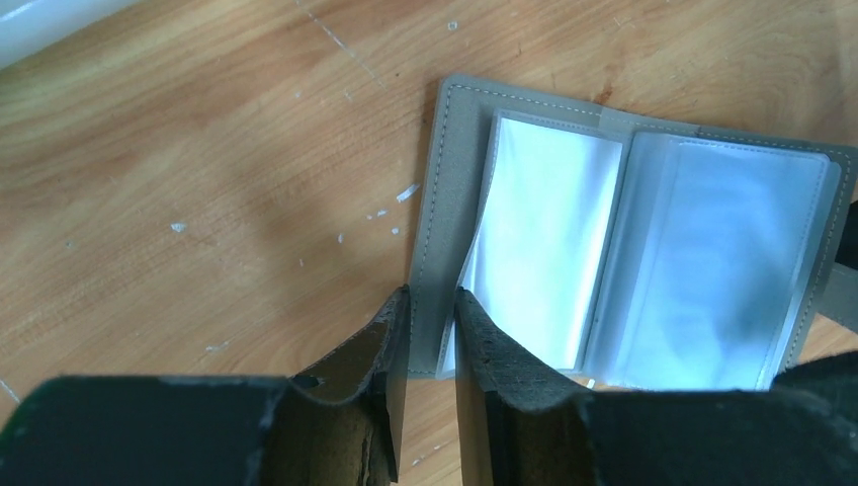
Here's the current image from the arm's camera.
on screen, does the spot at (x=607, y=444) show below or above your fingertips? The spot at (x=607, y=444) appears below the fingertips in the photo.
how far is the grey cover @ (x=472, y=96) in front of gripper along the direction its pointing In the gripper's forward direction, the gap from the tips to the grey cover @ (x=472, y=96) measures 4.7 cm.
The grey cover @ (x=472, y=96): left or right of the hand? To line up with the grey cover @ (x=472, y=96), the gripper must shift right.
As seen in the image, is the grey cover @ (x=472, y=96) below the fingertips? No.
